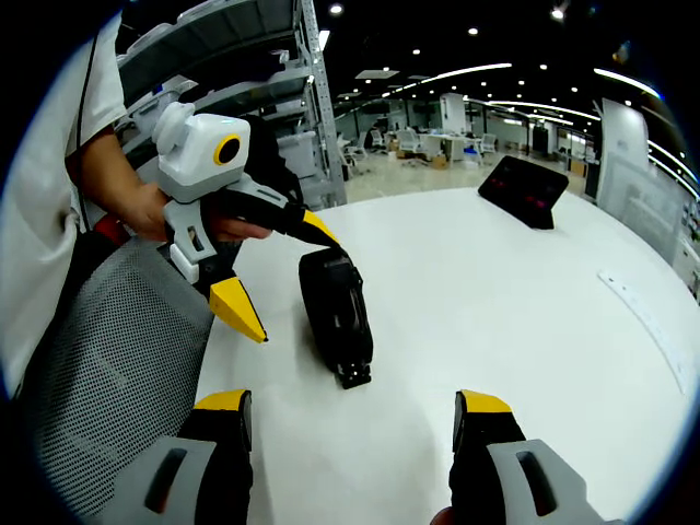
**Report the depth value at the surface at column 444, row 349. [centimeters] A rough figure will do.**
19 cm.

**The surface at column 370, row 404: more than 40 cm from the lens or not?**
No.

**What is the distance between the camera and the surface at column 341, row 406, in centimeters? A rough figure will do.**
16 cm.

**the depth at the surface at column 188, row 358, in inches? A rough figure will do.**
8 in.

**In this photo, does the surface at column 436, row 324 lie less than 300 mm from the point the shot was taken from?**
Yes.

